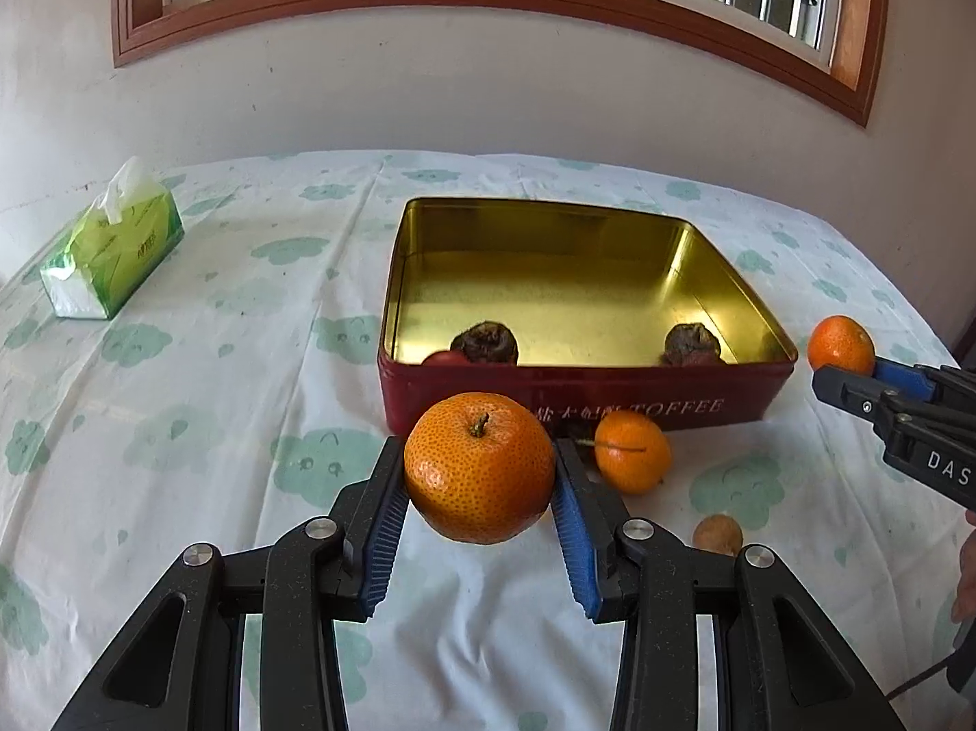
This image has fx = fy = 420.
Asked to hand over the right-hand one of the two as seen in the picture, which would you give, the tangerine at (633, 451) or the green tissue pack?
the tangerine

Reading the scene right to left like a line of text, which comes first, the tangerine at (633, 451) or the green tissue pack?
the tangerine

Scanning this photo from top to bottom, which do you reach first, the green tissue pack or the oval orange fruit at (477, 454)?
the green tissue pack

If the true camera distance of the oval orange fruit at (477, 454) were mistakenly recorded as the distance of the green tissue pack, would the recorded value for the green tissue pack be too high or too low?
too low

